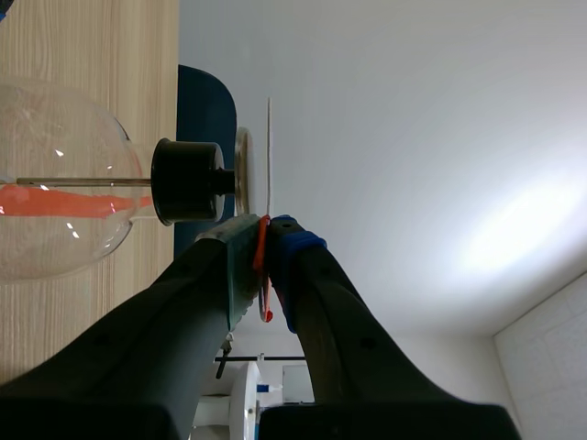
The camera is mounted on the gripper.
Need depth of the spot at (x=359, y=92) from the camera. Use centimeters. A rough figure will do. approximately 103 cm
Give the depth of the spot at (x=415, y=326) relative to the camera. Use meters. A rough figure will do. approximately 2.37 m
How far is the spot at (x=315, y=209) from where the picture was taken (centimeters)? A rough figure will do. approximately 145 cm
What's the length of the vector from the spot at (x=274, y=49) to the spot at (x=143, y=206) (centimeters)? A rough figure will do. approximately 89 cm
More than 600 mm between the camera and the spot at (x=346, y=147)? yes
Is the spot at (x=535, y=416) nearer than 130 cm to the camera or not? no
